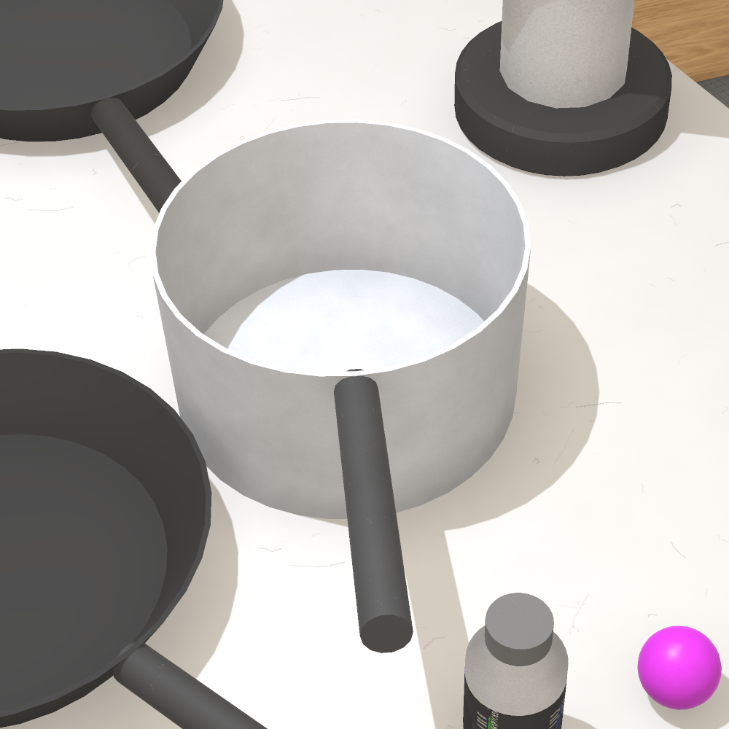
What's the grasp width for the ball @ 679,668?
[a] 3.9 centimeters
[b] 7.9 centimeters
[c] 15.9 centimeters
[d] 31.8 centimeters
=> a
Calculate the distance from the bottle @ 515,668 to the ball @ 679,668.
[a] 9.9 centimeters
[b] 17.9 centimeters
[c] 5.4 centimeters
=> a
